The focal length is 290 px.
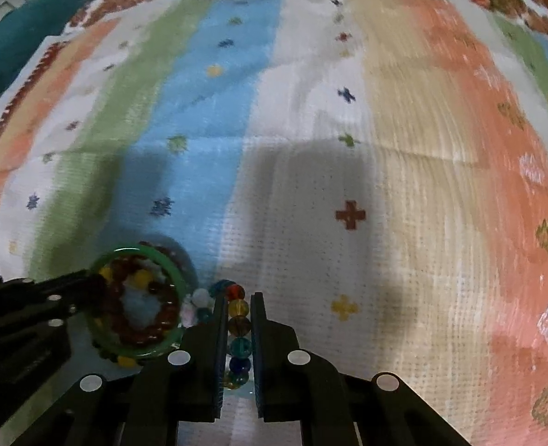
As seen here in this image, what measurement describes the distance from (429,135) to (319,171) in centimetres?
10.3

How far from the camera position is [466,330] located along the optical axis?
14.4cm

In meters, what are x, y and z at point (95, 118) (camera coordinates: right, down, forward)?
(-0.211, -0.129, 0.277)

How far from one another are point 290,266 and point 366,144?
0.109 m

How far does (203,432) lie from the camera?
5.45 inches

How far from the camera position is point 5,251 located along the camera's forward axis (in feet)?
0.700

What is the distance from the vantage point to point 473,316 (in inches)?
5.77

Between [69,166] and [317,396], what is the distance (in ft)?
1.044

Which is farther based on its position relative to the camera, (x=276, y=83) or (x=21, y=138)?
(x=21, y=138)

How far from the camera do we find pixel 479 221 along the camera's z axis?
0.169 m

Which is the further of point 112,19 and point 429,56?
point 112,19

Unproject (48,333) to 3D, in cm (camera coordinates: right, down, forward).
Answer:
(-9.0, 4.4, 8.2)

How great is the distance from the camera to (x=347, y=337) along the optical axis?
0.153 metres

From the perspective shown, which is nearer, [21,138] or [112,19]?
[21,138]

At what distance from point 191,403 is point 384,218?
0.158 m

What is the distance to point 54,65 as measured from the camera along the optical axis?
1.323 ft

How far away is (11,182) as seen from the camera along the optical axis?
25.9 centimetres
